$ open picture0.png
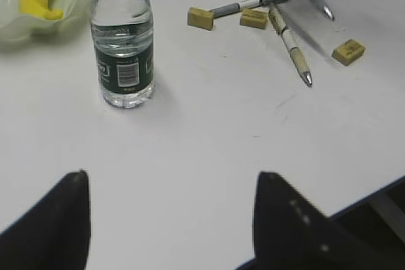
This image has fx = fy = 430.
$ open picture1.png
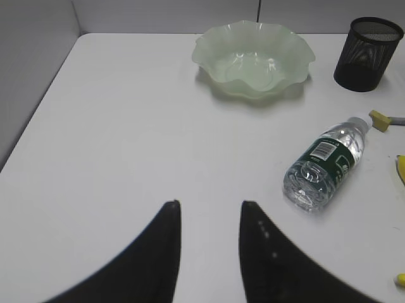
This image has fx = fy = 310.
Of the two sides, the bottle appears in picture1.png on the right.
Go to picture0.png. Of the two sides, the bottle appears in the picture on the left.
